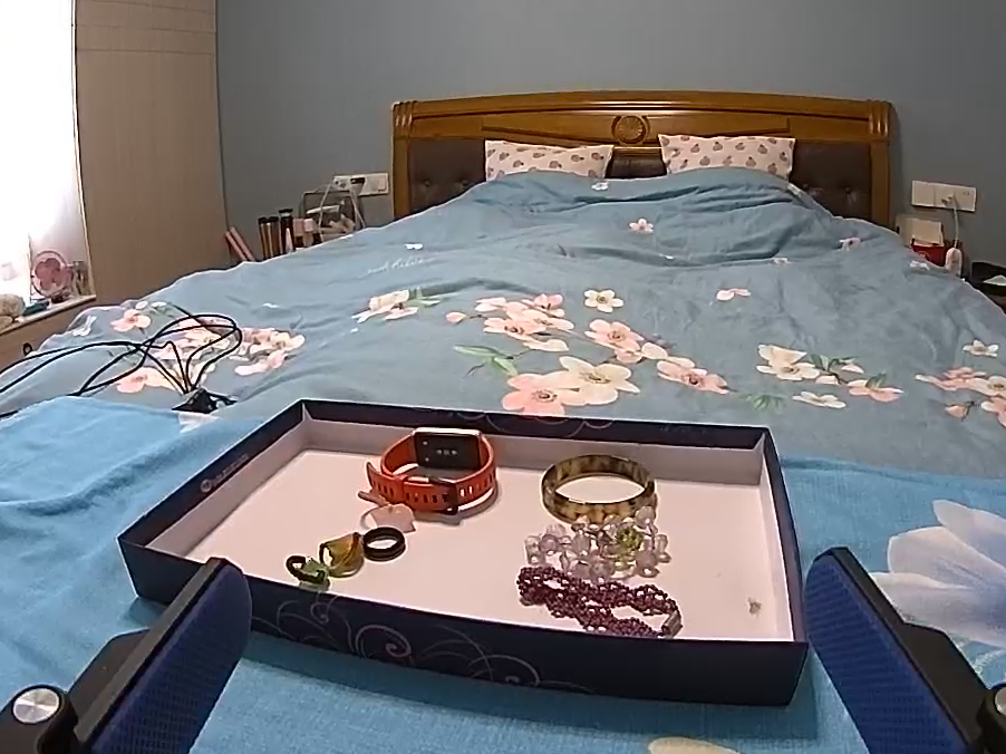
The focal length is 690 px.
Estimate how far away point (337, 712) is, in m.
0.225
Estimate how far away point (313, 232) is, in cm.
258.0
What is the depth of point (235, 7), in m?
2.564
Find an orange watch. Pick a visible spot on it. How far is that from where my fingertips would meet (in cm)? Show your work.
Where the fingertips would meet: at (529, 562), depth ≈ 12.9 cm
Orange watch: at (436, 448), depth ≈ 40.3 cm
Ahead = object depth - fingertip depth = 40.3 - 12.9 = 27.4 cm
Right of the fingertips ≈ -5.3 cm
Down from the fingertips ≈ 0.8 cm
Straight-line distance = √(ahead² + right² + down²) = √(27.4² + (-5.3)² + 0.8²) = 27.9 cm
